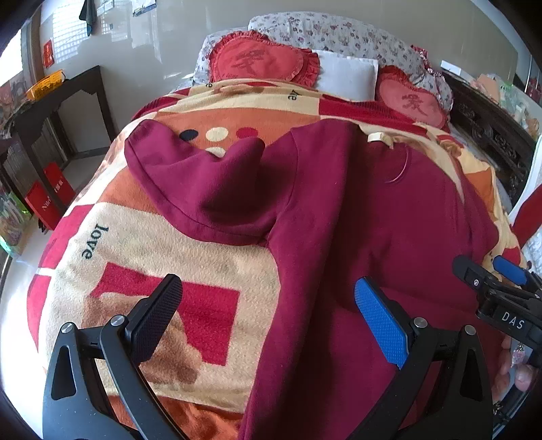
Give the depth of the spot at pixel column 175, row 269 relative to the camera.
approx. 206 mm
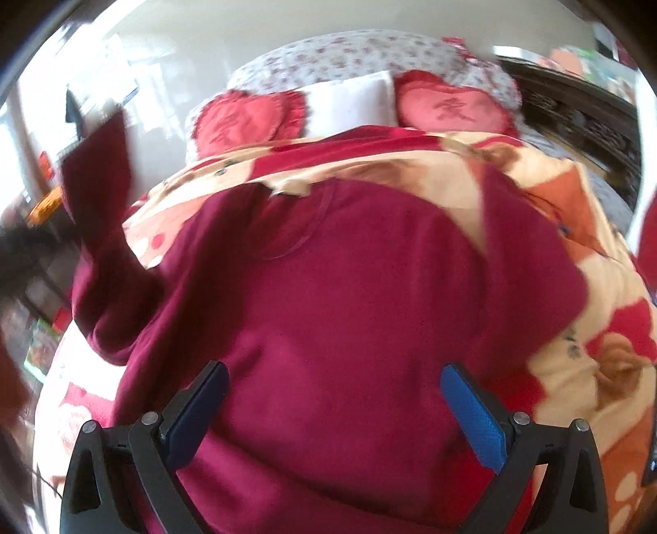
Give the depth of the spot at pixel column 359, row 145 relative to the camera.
approx. 337 mm
